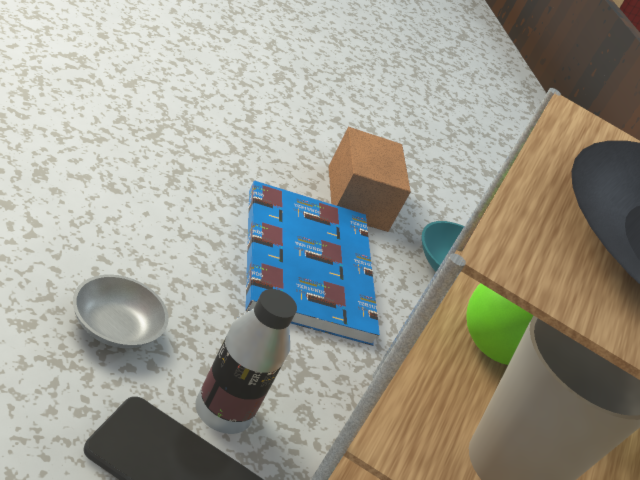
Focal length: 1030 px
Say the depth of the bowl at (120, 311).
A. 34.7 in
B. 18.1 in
A. 34.7 in
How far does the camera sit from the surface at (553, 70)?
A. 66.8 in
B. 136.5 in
A. 66.8 in
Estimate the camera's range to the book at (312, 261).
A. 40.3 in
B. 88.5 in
A. 40.3 in
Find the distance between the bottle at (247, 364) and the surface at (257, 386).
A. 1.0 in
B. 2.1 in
A. 1.0 in
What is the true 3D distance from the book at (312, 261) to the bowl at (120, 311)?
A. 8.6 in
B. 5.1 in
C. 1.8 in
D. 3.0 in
A. 8.6 in
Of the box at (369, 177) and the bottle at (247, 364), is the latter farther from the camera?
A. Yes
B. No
B. No
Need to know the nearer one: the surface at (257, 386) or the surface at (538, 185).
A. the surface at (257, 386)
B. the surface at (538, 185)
B. the surface at (538, 185)
